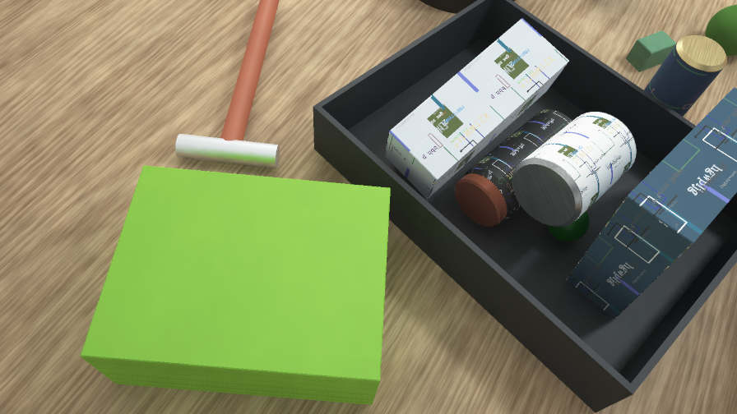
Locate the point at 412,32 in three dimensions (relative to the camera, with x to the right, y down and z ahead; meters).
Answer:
(0.060, -0.238, 0.772)

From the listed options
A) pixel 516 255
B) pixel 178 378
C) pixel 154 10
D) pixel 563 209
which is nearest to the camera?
pixel 178 378

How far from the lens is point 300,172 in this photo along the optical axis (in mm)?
642

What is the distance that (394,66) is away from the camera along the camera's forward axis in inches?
25.62

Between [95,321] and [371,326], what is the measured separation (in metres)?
0.220

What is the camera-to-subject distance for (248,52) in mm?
699

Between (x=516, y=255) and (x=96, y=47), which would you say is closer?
(x=516, y=255)

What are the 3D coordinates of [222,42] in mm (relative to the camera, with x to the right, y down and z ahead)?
(-190, -215, 739)

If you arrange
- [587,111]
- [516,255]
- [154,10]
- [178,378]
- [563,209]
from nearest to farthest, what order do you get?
[178,378] < [563,209] < [516,255] < [587,111] < [154,10]

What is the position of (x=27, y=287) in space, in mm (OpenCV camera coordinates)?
(-332, 79, 552)

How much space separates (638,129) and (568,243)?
174 millimetres

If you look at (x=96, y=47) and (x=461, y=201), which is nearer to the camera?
(x=461, y=201)

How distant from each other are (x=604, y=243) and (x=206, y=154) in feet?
1.369

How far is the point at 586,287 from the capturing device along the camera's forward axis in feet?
1.881

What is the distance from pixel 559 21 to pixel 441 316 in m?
0.484

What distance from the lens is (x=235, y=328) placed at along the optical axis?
1.493 feet

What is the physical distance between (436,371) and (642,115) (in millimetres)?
381

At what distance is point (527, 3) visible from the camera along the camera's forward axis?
2.685 feet

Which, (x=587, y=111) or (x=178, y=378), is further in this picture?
(x=587, y=111)

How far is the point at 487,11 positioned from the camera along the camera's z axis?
0.728m

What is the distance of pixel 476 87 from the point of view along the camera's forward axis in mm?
568

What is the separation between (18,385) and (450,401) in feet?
1.274

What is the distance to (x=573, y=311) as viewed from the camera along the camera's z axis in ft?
1.882
